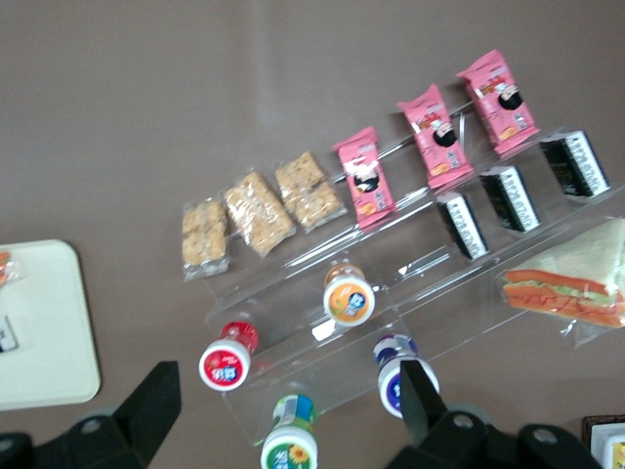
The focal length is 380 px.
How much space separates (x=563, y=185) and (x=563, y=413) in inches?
15.19

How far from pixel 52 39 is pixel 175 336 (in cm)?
48.4

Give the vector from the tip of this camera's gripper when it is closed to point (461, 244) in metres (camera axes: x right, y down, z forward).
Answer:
(0.177, -0.042, 0.279)

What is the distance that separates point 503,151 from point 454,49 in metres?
0.167

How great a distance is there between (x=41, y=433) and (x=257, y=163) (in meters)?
0.580

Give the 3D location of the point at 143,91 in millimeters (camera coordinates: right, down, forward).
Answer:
(-259, -215, 557)

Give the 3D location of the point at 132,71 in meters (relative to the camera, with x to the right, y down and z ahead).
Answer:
(-0.274, -0.243, 0.554)

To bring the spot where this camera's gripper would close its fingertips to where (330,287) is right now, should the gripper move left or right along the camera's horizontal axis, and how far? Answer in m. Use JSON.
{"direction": "right", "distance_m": 0.025}

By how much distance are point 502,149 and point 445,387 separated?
0.369 metres

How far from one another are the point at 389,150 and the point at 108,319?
20.17 inches

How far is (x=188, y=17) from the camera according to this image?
542mm

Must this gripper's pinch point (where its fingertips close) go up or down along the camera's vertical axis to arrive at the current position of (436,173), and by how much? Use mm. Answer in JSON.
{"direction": "up", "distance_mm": 134}

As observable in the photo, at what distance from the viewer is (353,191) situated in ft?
1.635

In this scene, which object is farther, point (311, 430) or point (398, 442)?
point (398, 442)

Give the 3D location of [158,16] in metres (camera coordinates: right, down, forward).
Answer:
(-0.231, -0.320, 0.544)

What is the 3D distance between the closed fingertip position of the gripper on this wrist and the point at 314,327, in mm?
428

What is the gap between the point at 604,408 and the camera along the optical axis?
58.7cm

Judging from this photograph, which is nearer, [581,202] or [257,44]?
[581,202]

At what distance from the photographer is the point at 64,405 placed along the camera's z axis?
0.618m

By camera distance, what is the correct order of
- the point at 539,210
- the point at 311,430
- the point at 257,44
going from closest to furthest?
the point at 311,430
the point at 539,210
the point at 257,44

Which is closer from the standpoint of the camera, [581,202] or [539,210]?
[581,202]

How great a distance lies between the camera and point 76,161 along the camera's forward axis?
1.880 feet

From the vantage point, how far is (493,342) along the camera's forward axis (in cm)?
58.1

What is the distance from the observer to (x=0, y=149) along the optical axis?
1.887ft

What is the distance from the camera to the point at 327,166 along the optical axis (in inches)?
21.99

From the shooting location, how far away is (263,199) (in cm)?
53.2

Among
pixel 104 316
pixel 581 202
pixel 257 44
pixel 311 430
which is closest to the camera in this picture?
pixel 311 430
